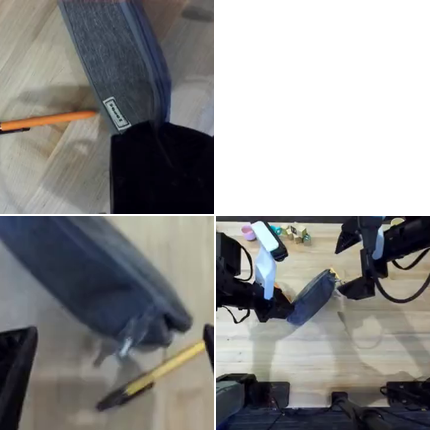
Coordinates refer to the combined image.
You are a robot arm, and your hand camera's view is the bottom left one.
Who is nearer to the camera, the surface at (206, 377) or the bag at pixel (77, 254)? The bag at pixel (77, 254)
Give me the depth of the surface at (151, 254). 404 mm
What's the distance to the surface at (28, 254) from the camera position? 329 mm
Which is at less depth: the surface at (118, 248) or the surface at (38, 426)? The surface at (118, 248)
